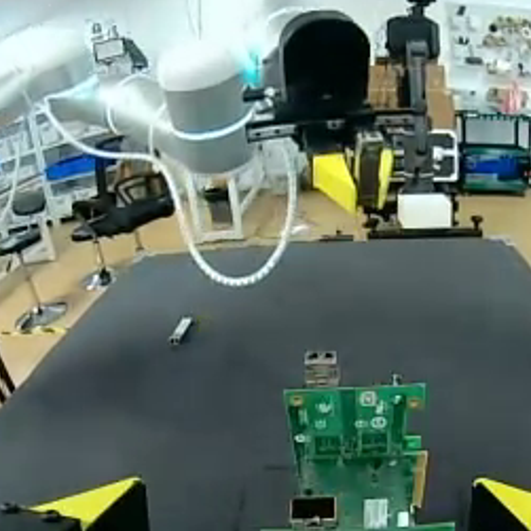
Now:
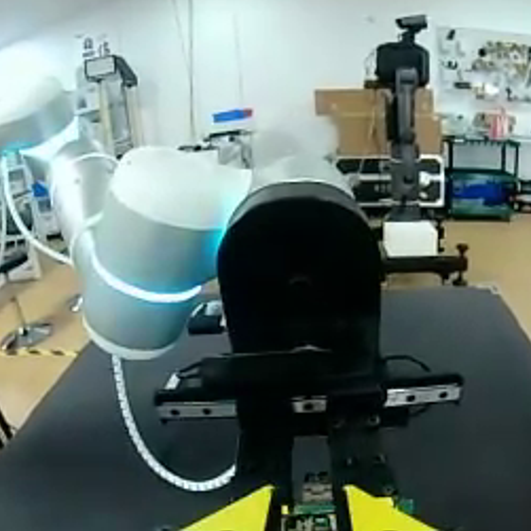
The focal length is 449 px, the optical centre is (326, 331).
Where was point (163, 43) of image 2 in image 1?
[172, 25]
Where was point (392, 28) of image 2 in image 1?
[401, 3]
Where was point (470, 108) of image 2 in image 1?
[483, 84]
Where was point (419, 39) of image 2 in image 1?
[429, 12]
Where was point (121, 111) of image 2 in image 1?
hidden
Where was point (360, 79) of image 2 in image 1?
hidden
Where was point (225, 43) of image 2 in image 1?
[234, 23]
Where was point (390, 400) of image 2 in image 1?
moved
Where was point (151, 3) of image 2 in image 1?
out of view
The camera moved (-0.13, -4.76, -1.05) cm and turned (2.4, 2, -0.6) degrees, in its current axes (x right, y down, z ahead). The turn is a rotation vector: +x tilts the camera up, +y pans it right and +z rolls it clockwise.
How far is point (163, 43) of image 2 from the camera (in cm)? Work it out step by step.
Same point in image 1: (172, 25)
Lens distortion: too large to triangulate
Depth by eye ≈ 345.3 cm
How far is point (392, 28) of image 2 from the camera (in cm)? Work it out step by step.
Same point in image 1: (401, 3)
Lens distortion: too large to triangulate
Depth by eye ≈ 337.7 cm
